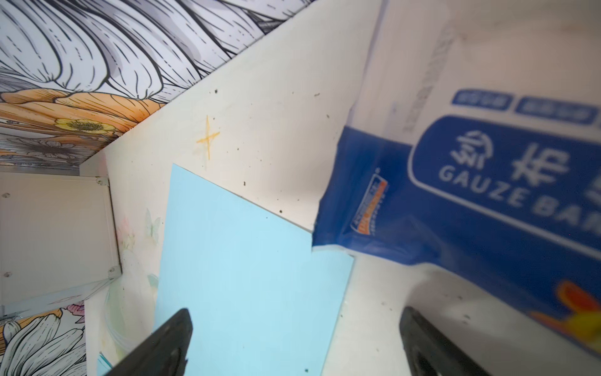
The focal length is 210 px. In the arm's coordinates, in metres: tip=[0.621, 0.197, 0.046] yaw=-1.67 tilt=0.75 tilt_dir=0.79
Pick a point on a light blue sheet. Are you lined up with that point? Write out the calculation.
Light blue sheet: at (259, 291)
Where the gripper would land if it went straight down: (335, 285)
Error right in the image ≈ -0.064 m
Error up in the image ≈ -0.019 m
Image right, in the arm's axes = (cos(yaw), sin(yaw)) = (cos(-1.67), sin(-1.67)) = (-0.099, -0.995)
Image up, in the arm's axes = (-sin(yaw), cos(yaw)) = (0.995, -0.099)
Move = error right × image right + error up × image up = -0.064 × (-0.099, -0.995) + (-0.019) × (0.995, -0.099) = (-0.013, 0.066) m
New position = tip + move = (0.621, 0.197) + (-0.013, 0.066) = (0.608, 0.263) m
Length of the move = √((-0.013)² + 0.066²) = 0.067 m
Lined up (within 0.02 m)? 0.067 ≥ 0.02, so no
